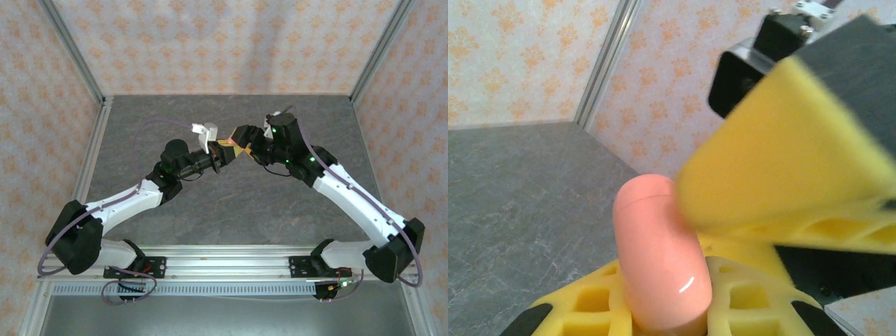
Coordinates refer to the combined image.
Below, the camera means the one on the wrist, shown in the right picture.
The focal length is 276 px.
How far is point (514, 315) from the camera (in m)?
0.31
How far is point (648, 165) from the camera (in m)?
0.77
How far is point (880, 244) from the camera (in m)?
0.06
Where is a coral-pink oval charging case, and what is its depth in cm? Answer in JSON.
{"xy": [658, 259], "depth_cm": 5.9}
